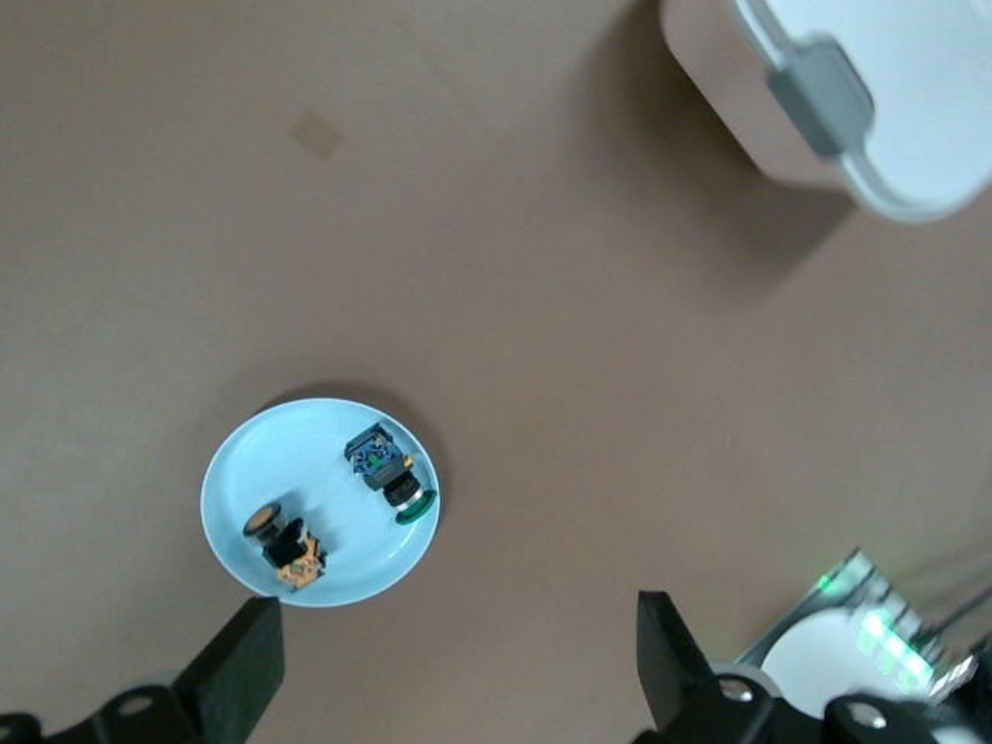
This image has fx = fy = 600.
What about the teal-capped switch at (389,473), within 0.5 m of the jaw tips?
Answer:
Yes.
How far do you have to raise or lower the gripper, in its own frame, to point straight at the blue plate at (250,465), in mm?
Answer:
34 mm down.
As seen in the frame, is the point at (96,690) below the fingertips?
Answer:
Yes.
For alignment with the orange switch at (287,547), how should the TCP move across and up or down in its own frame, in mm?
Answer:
158 mm to the left, then 97 mm down.
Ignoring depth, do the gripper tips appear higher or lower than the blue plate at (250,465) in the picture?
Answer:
Lower.
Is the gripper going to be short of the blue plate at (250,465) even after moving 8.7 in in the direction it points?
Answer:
Yes.
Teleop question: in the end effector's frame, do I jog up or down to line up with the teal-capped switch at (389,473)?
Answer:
Down.
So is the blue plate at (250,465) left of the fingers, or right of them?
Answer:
Left.
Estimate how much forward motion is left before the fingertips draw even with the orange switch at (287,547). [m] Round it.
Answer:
0.30 m.
